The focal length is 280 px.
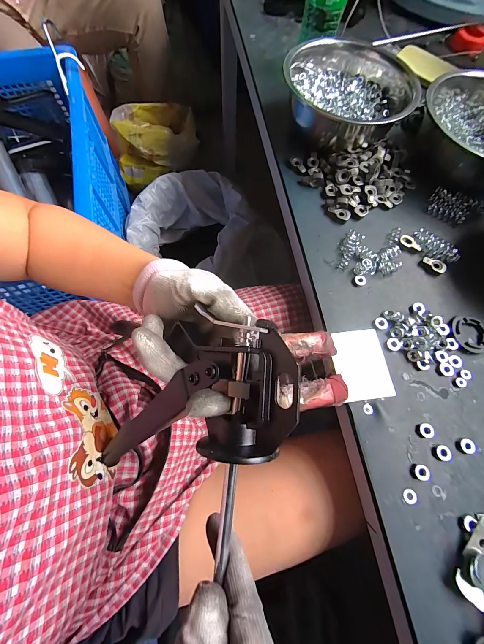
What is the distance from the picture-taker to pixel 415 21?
0.537 meters

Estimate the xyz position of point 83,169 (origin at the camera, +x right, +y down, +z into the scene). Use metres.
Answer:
(-0.286, -0.278, 0.506)

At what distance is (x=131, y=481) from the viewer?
292mm

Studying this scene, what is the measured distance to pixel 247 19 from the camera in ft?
1.717

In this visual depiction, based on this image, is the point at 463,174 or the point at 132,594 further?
the point at 463,174

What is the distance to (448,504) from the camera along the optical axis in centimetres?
27.2

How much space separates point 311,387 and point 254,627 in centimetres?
16.6

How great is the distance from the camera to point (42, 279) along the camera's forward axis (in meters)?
0.316

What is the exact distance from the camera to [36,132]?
62.4 cm

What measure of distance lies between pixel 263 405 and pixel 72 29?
1242 mm

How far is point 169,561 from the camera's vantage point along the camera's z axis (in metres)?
0.303

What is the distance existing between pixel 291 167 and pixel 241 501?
17.26 inches

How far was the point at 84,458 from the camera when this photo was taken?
0.223 metres

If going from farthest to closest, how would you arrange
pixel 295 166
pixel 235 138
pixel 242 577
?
pixel 235 138 → pixel 295 166 → pixel 242 577

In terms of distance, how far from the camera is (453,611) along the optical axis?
0.812 ft

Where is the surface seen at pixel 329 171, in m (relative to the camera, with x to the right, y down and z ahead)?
(0.124, -0.215, 0.394)

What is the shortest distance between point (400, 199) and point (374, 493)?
1.190ft

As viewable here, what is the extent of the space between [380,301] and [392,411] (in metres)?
0.126

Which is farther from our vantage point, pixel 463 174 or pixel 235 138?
pixel 235 138

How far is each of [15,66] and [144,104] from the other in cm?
41.8

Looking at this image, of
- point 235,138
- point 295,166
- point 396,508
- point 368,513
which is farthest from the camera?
point 235,138

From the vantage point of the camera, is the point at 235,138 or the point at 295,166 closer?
the point at 295,166

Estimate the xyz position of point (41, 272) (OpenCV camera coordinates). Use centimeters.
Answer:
(-21.4, -5.4, 30.4)
